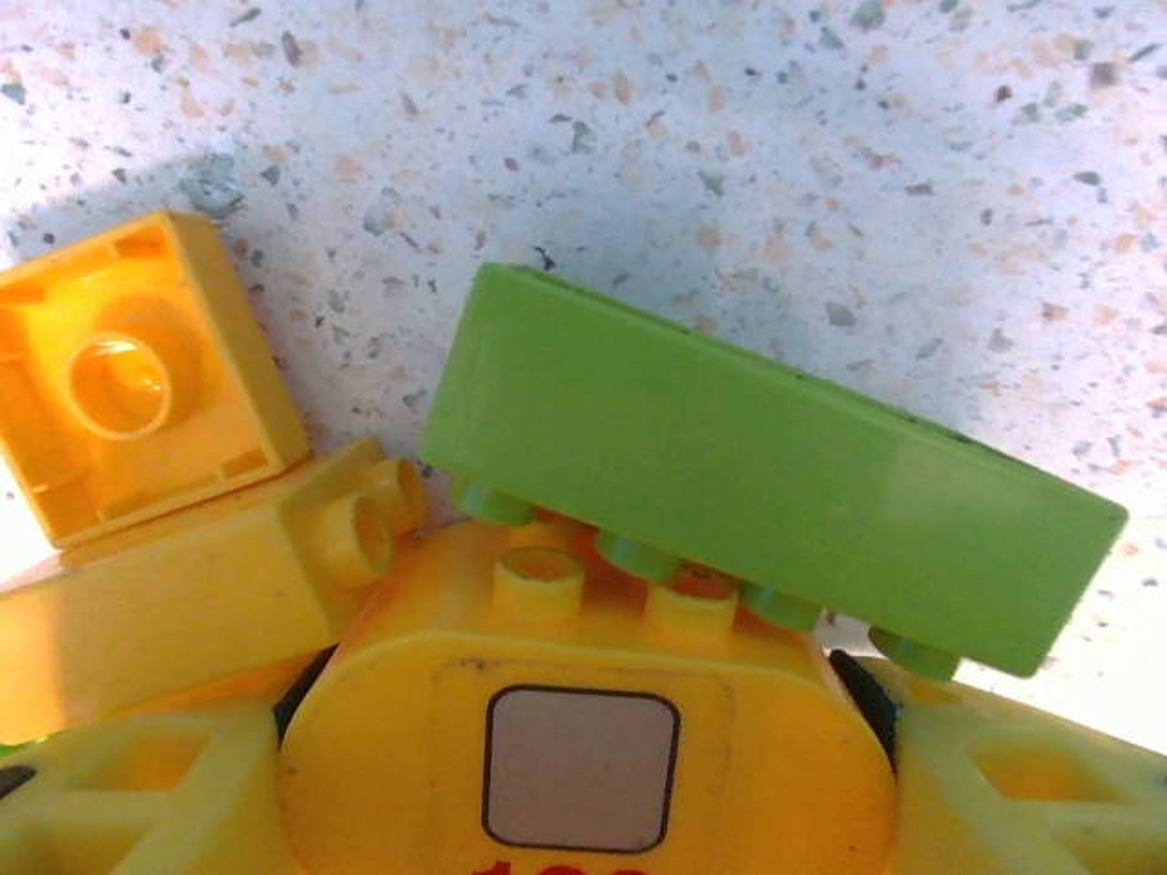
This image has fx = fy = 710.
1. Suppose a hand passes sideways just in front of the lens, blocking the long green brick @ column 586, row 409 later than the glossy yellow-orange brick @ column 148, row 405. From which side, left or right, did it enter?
left
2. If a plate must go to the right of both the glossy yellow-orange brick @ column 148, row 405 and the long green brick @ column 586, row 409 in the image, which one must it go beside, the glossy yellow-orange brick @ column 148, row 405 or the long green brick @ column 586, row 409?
the long green brick
